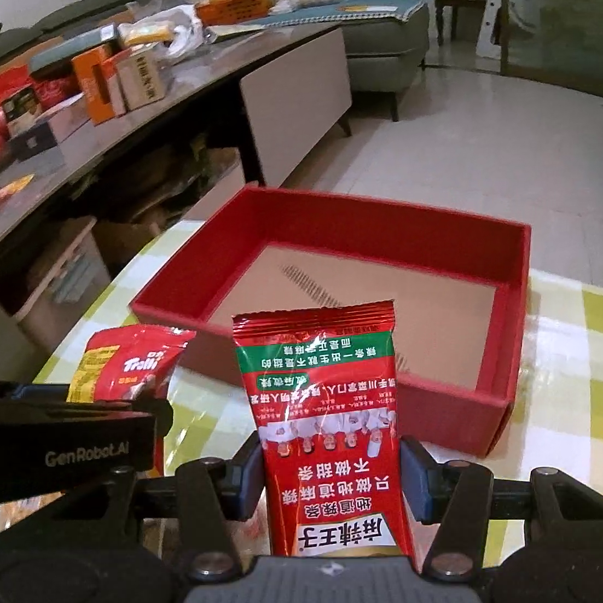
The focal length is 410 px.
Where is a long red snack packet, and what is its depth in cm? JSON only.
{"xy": [317, 371], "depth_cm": 13.1}
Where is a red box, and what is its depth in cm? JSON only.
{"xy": [414, 255], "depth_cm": 37.2}
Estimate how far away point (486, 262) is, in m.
0.345
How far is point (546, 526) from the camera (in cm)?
6.2
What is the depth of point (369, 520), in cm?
12.6
